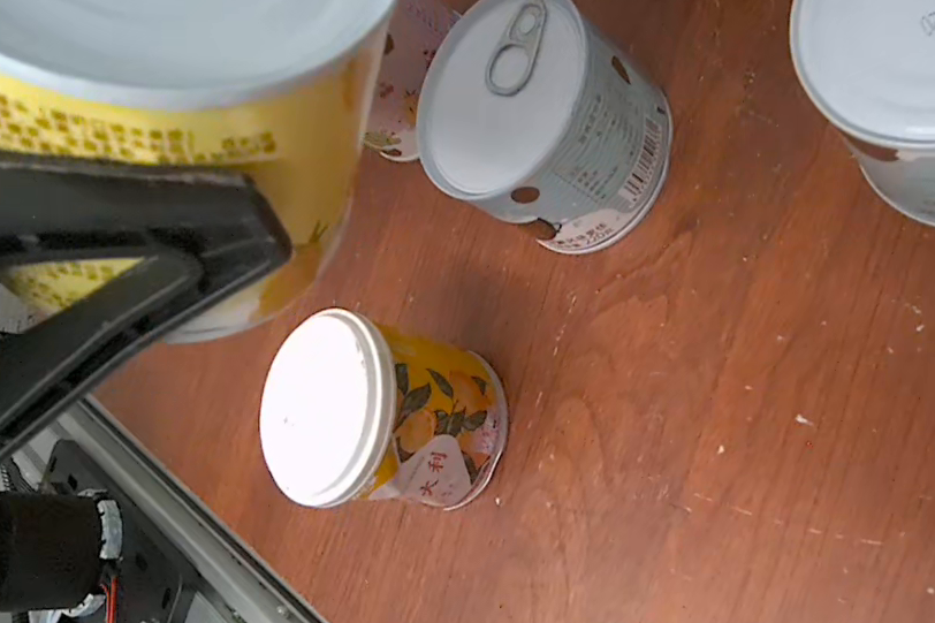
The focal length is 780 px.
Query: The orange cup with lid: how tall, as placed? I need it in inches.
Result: 2.9 inches
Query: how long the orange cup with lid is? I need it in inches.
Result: 3.7 inches
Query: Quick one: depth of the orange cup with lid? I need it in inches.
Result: 10.4 inches
